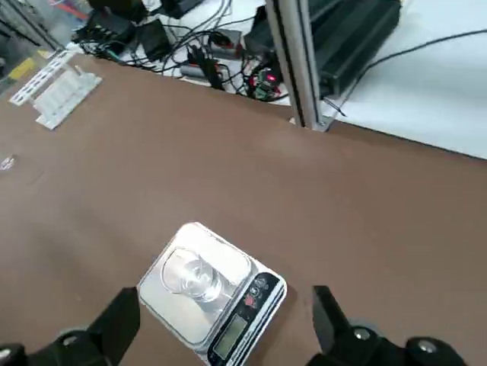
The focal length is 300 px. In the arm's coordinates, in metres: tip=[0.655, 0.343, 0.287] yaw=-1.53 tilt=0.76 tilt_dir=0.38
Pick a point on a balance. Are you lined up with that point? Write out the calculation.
Balance: at (230, 325)
Where the gripper would land, going straight down: (306, 341)
Offset right in the picture ≈ -0.097 m
Offset up in the picture ≈ 0.021 m
Picture right, in the arm's axes = (cos(yaw), sin(yaw)) = (cos(-1.53), sin(-1.53)) = (0.041, -0.999)
Picture up, in the arm's axes = (-sin(yaw), cos(yaw)) = (0.999, 0.041)
Move = offset right · picture right + offset up · picture up = -0.097 · (0.041, -0.999) + 0.021 · (0.999, 0.041) = (0.017, 0.098) m
Goal = tip + move = (0.655, 0.343) + (0.017, 0.098) = (0.672, 0.441) m
Distance to move = √(0.017² + 0.098²) = 0.099 m
Lined up (within 0.02 m)? 0.099 ≥ 0.02, so no
